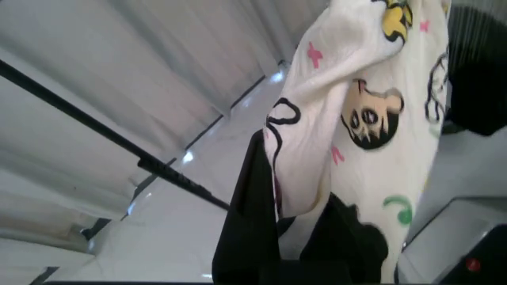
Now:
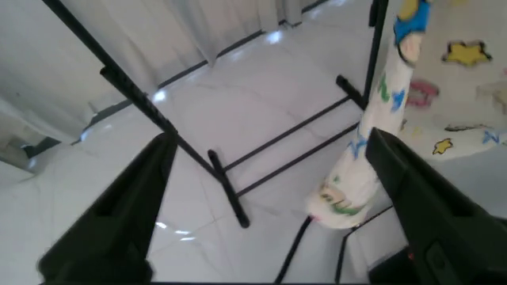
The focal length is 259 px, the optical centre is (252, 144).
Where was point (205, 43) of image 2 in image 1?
[218, 101]
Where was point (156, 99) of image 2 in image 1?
[185, 161]
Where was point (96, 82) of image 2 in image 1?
[131, 160]
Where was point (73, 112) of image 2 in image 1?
[117, 190]
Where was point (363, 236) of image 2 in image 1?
[413, 254]
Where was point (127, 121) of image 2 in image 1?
[164, 186]
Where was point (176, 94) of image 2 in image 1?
[201, 152]
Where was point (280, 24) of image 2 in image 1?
[279, 64]
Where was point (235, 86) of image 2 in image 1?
[253, 131]
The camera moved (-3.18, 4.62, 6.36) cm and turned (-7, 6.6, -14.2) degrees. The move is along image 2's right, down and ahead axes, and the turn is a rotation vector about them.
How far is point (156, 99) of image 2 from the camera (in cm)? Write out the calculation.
In image 1: (185, 161)
Lens distortion: small
With the camera's turn undone = (185, 161) rotated by (7, -6.6, 14.2) degrees = (154, 108)
Disparity in y = 108 - 99 = 9 px, too small to triangulate
Depth ~ 150.7 cm
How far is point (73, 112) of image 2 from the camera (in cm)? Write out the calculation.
In image 1: (117, 190)
Lens distortion: small
With the camera's turn undone = (117, 190) rotated by (7, -6.6, 14.2) degrees = (74, 120)
Disparity in y = 120 - 112 = 8 px, too small to triangulate
Depth ~ 142.5 cm
